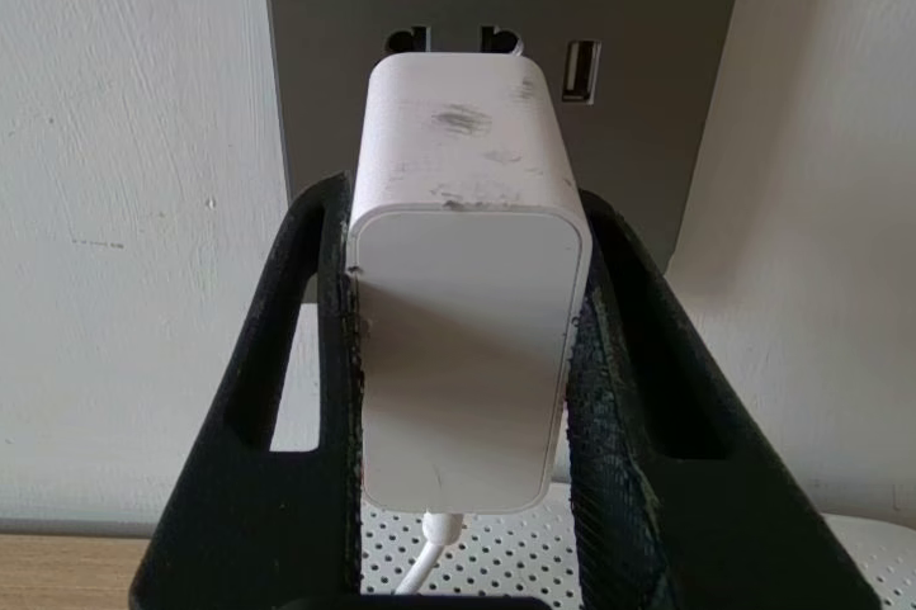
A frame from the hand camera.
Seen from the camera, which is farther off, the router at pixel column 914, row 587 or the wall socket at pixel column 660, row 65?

router

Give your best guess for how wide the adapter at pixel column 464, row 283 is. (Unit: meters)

0.028

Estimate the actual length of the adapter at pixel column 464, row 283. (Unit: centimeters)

7.3

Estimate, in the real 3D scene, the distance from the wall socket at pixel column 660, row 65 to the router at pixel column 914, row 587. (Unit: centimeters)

15.6

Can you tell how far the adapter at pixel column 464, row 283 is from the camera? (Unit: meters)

0.103

